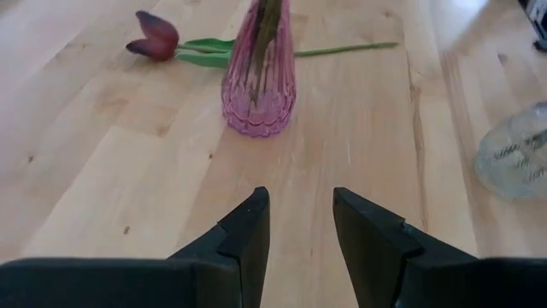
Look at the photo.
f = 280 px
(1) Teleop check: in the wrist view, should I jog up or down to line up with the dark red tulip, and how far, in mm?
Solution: 66 up
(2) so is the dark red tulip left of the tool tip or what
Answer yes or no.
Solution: Yes
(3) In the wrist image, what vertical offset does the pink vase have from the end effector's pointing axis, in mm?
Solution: 8 up
